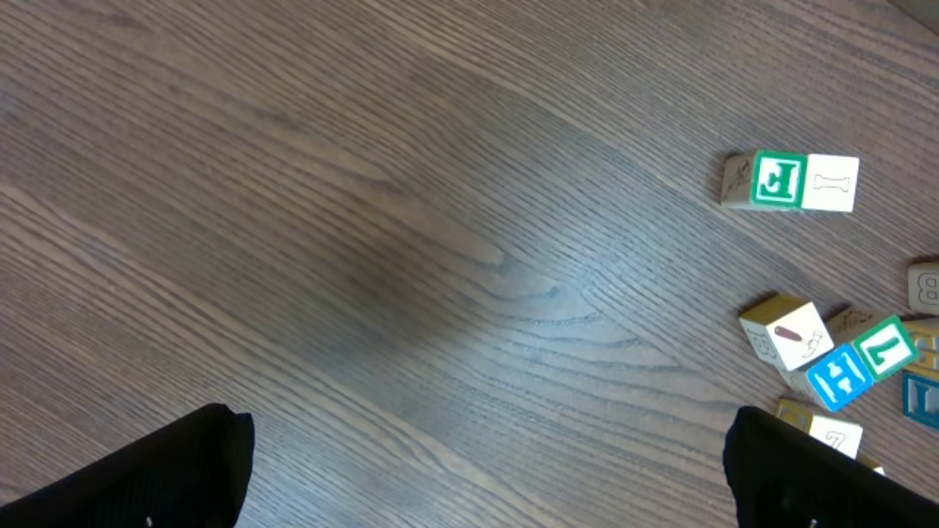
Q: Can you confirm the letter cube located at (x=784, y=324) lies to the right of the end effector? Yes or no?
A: Yes
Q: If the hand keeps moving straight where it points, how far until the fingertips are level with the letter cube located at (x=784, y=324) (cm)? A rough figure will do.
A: 16
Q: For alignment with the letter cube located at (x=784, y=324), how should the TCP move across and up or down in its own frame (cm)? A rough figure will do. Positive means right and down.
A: 18, 8
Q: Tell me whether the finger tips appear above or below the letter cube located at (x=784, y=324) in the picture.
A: Below
